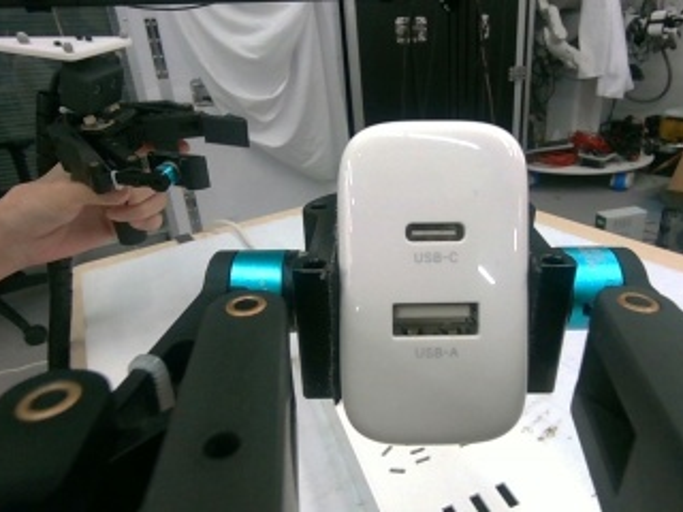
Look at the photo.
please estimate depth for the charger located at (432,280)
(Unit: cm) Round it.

9

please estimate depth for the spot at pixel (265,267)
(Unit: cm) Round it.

10

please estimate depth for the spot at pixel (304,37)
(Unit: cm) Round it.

160

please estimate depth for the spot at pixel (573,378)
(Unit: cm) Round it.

31

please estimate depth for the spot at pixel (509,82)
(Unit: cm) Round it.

222

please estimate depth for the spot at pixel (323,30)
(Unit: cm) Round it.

165

